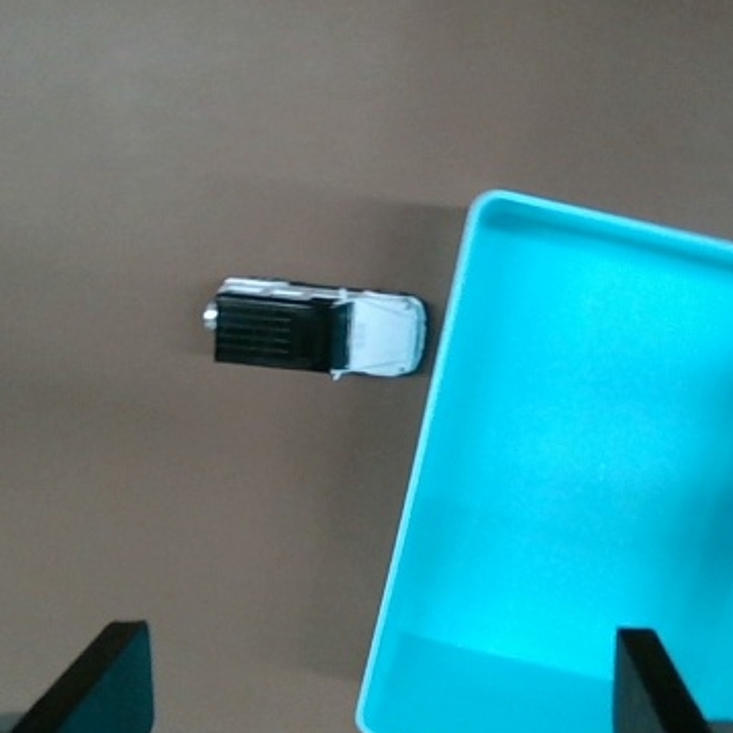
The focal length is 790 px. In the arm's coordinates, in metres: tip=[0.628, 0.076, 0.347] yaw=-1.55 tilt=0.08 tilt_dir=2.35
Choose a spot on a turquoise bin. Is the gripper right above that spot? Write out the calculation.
Turquoise bin: at (458, 395)
Spot straight below the gripper: (438, 417)
Gap right in the image: about 0.006 m
Gap up in the image: about -0.008 m (as if seen from straight overhead; perspective puts the point's pixel above the landing spot)
Image right, in the arm's axes = (cos(yaw), sin(yaw)) = (cos(-1.55), sin(-1.55)) = (0.021, -1.000)
Image up, in the arm's axes = (-sin(yaw), cos(yaw)) = (1.000, 0.021)
Move = gap right * image right + gap up * image up = 0.006 * (0.021, -1.000) + (-0.008) * (1.000, 0.021) = (-0.008, -0.006) m
Target = tip + move = (0.628, 0.076) + (-0.008, -0.006) = (0.620, 0.070) m
Distance to move = sqrt((-0.008)^2 + (-0.006)^2) = 0.010 m
Lined up (within 0.02 m)? 0.010 < 0.02, so yes
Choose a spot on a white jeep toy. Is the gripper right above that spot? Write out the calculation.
White jeep toy: at (315, 331)
Spot straight below the gripper: (438, 417)
Gap right in the image: about -0.062 m
Gap up in the image: about 0.033 m
Image right, in the arm's axes = (cos(yaw), sin(yaw)) = (cos(-1.55), sin(-1.55)) = (0.021, -1.000)
Image up, in the arm's axes = (-sin(yaw), cos(yaw)) = (1.000, 0.021)
Move = gap right * image right + gap up * image up = -0.062 * (0.021, -1.000) + 0.033 * (1.000, 0.021) = (0.032, 0.063) m
Target = tip + move = (0.628, 0.076) + (0.032, 0.063) = (0.660, 0.139) m
Distance to move = sqrt(0.032^2 + 0.063^2) = 0.071 m
Lined up (within 0.02 m)? 0.071 >= 0.02, so no
